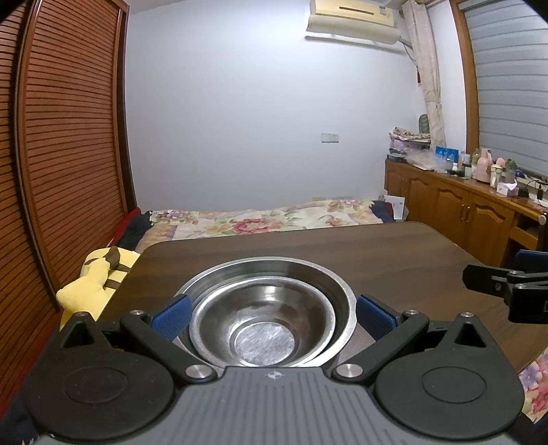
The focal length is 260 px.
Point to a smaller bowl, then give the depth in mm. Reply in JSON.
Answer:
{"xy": [262, 329], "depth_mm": 252}

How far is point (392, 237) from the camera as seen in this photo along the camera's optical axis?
510 mm

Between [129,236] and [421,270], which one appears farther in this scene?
[129,236]

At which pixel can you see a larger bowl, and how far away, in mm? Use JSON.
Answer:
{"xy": [308, 274], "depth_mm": 272}

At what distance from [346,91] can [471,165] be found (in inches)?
48.51

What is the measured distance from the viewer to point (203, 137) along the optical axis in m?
1.978

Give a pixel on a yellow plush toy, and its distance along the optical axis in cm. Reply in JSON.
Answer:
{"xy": [92, 281], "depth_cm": 47.6}

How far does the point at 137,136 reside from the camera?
188.4 centimetres

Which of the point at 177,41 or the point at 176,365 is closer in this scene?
the point at 176,365

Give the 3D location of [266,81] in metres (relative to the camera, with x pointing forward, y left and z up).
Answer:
(1.853, 0.096, 1.321)

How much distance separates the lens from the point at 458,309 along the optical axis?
28.5 centimetres

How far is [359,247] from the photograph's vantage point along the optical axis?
478 millimetres

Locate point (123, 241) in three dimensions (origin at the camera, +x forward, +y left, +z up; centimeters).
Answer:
(101.8, 70.4, -0.8)

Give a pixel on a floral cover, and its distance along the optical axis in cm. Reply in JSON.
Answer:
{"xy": [260, 223], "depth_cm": 137.2}

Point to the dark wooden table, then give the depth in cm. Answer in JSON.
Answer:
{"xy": [394, 260], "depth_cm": 42.5}

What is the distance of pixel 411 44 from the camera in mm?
1670

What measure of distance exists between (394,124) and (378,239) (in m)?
2.114

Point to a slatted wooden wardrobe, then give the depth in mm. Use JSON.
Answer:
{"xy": [69, 154], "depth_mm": 688}

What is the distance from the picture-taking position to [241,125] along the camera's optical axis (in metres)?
1.981

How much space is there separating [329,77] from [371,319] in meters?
2.319

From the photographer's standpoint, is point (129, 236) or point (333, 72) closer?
point (129, 236)

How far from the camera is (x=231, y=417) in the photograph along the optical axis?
0.046 m

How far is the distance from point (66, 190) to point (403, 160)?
229.5 cm
